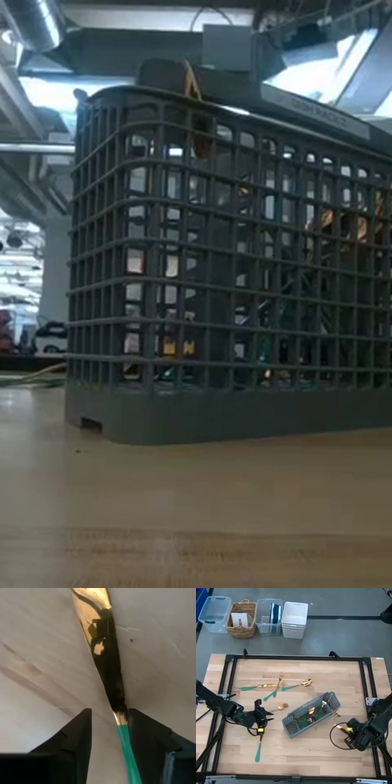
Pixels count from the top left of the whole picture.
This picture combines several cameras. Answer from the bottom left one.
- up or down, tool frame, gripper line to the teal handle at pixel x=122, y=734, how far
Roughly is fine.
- down: 1 cm
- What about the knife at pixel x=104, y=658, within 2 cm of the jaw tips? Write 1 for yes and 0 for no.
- 0
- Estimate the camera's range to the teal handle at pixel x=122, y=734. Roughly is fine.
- about 11 cm
